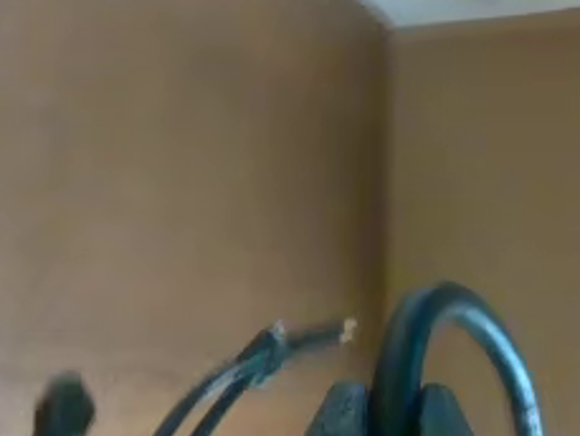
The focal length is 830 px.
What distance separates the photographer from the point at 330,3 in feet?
2.841

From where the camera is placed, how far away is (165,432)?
59.9 centimetres

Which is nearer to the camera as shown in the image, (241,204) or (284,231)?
(241,204)

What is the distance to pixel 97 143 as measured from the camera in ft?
1.792

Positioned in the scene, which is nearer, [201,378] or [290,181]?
[201,378]

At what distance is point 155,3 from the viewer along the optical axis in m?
0.598

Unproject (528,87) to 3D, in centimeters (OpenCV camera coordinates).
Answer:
(29.3, -16.0, 97.4)

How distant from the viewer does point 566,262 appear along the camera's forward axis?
0.927 metres

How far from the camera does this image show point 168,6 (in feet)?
2.002

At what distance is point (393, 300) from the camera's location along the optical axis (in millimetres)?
1013

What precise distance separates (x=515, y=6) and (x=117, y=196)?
0.597 metres

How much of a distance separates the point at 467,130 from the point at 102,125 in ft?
1.855

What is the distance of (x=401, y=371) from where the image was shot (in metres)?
0.095

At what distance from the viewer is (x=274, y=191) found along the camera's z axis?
0.755 metres

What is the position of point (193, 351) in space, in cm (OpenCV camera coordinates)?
(-6.9, 9.8, 64.3)

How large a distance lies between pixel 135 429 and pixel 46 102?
0.744 feet

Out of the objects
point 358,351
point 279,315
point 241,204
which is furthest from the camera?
point 358,351

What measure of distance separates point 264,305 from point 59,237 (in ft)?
0.838

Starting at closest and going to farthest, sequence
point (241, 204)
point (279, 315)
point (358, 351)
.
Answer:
1. point (241, 204)
2. point (279, 315)
3. point (358, 351)

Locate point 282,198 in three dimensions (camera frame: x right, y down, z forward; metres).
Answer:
(-0.005, -0.018, 0.765)

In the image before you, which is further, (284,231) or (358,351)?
(358,351)

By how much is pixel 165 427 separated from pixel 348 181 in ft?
1.252

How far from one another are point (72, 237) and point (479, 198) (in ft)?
1.910
